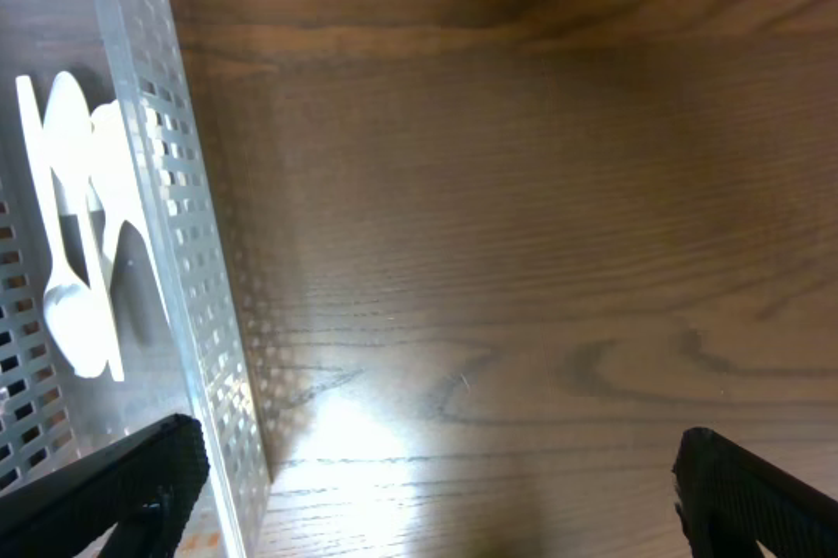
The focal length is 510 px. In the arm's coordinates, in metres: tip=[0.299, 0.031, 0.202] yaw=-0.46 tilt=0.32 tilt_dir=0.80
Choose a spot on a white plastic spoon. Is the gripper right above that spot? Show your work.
White plastic spoon: pixel (70, 301)
Where the gripper would land: (402, 288)
Offset right in the image ≈ -0.187 m
Offset up in the image ≈ -0.004 m
Image right, in the arm's axes = (cos(yaw), sin(yaw)) = (cos(-0.46), sin(-0.46)) = (0.896, -0.444)
Image up, in the arm's axes = (-sin(yaw), cos(yaw)) = (0.444, 0.896)
Move = offset right * image right + offset up * image up = -0.187 * (0.896, -0.444) + (-0.004) * (0.444, 0.896) = (-0.169, 0.079) m
New position = tip + move = (0.299, 0.031) + (-0.169, 0.079) = (0.130, 0.110) m
Length of the move = sqrt((-0.169)^2 + 0.079^2) = 0.187 m
Lined up (within 0.02 m)? 0.187 >= 0.02, so no
